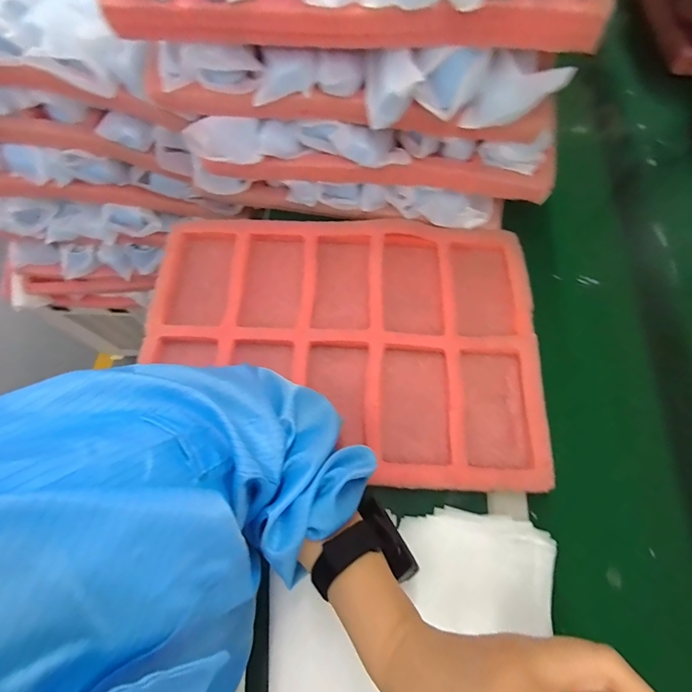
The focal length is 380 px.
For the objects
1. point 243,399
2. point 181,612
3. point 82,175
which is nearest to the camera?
point 181,612

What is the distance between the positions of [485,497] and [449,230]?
1.109 ft

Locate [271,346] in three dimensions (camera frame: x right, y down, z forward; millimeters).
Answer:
(-91, 0, 464)

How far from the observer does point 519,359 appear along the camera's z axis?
0.449 meters

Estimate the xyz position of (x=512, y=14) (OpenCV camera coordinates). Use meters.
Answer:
(0.133, -0.265, 0.303)

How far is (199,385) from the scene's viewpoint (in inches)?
11.84

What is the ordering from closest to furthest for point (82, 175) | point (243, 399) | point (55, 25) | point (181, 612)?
point (181, 612) < point (243, 399) < point (55, 25) < point (82, 175)

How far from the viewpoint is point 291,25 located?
1.081 ft

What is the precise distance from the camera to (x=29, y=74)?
45.0cm

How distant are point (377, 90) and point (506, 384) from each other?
1.118 feet

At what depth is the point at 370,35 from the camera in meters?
0.333

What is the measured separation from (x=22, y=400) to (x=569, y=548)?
1.682 ft

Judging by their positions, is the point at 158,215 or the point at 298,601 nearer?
the point at 298,601

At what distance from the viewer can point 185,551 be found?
0.186 m

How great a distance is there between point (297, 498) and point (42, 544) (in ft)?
0.551

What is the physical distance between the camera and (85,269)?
67.1 cm

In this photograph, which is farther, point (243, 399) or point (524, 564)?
point (524, 564)

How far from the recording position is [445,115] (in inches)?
14.46

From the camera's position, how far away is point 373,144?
43.6cm

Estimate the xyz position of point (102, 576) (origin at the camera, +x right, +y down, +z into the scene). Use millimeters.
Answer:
(-99, 93, 153)

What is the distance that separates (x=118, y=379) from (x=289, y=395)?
14.1 centimetres

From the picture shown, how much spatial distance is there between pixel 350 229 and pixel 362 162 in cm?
8.5
